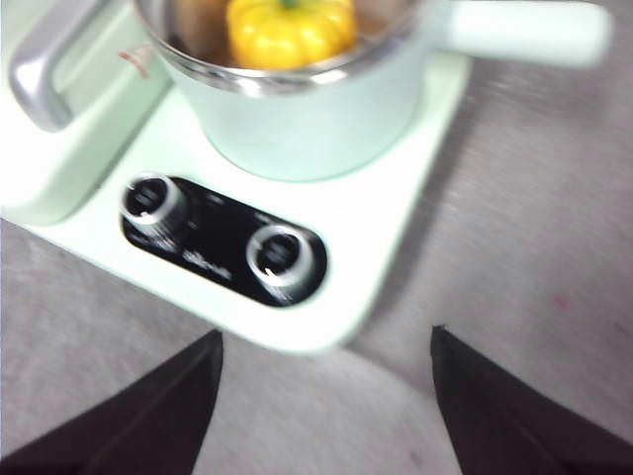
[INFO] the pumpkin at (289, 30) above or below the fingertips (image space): above
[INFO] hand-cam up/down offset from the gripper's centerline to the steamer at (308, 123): up 1.7 inches
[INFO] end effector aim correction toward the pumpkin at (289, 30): left 0.8 inches and up 3.5 inches
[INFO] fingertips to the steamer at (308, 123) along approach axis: 4.9 inches
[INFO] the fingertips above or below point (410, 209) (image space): below
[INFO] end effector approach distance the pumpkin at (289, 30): 7.0 inches
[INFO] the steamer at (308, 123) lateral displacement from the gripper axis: left 0.3 inches
